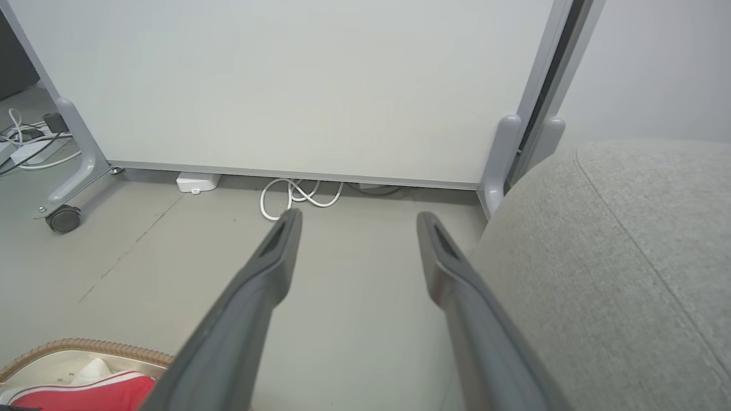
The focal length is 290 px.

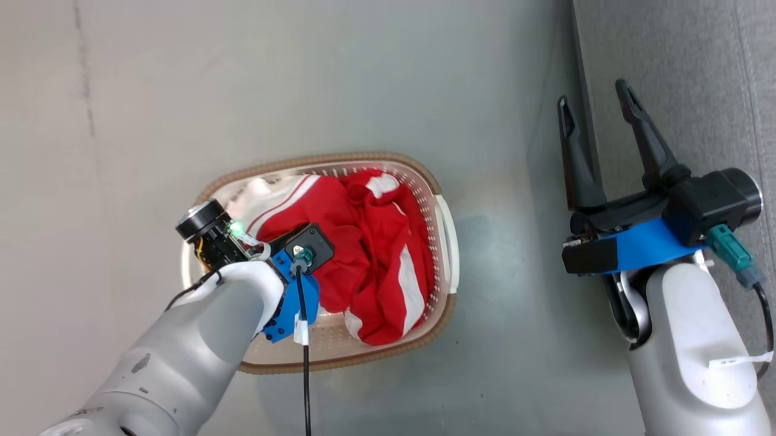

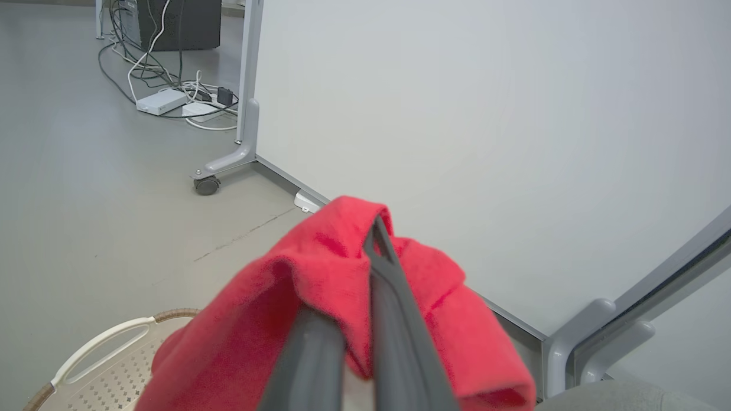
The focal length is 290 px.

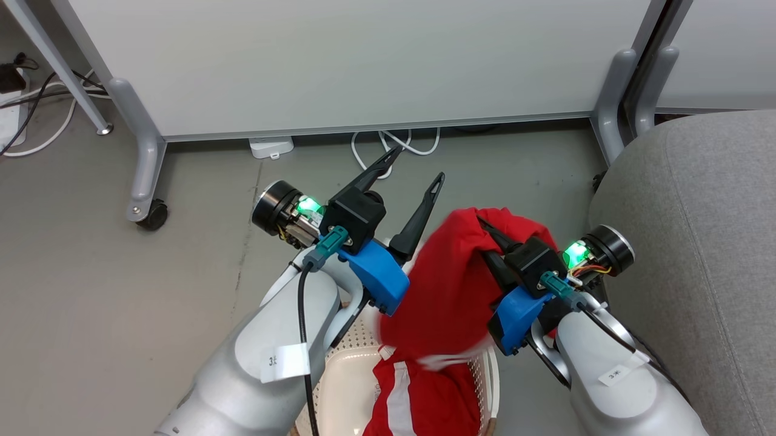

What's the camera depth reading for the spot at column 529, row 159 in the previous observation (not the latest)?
Roughly 53 centimeters from the viewpoint.

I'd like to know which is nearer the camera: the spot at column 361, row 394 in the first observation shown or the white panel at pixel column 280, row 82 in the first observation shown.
Going with the spot at column 361, row 394 in the first observation shown.

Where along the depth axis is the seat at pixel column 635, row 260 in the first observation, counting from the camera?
Around 17 centimeters.

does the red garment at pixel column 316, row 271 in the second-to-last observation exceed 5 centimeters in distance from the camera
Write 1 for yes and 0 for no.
1

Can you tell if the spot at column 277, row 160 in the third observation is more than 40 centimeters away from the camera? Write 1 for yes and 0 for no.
1

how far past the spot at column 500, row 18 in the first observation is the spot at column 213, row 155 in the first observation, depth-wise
Roughly 23 centimeters farther from the camera.

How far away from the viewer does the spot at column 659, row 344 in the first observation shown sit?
14 centimeters, roughly.

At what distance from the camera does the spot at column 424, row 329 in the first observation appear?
Approximately 48 centimeters.

